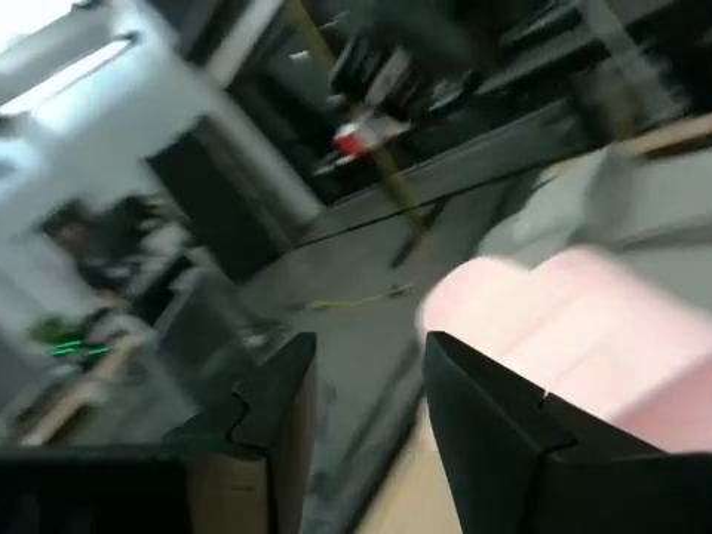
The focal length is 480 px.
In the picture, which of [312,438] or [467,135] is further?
[467,135]

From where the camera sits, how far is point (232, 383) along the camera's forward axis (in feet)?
4.78

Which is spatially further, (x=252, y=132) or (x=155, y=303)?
(x=252, y=132)

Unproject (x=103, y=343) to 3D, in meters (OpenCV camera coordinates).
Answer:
(-1.718, 0.518, 3.146)

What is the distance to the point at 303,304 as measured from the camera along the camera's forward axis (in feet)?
12.42

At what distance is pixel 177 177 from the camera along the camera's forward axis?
14.646 feet

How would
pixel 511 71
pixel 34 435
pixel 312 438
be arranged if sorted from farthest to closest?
pixel 34 435, pixel 511 71, pixel 312 438

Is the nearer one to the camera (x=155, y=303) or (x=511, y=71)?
(x=511, y=71)

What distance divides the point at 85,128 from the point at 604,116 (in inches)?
143.76

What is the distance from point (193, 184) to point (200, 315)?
3.44 meters

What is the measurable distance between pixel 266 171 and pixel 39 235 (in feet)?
6.90

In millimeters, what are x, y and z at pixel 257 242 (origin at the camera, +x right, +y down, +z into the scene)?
(-994, -245, 4768)

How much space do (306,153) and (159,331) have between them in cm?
381.3

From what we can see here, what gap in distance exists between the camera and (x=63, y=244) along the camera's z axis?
11.748 feet

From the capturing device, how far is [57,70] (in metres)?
3.49

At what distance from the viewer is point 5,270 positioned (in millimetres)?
3382

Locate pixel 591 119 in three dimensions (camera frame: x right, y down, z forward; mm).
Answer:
(1011, -637, 2121)

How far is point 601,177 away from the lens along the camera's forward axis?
381 mm

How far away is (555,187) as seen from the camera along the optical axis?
41.7 centimetres

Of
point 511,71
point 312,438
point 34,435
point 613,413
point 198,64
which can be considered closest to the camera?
point 312,438

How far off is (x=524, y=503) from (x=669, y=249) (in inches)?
12.66

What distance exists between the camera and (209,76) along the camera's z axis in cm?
432.0

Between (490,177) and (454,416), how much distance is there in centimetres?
349.6
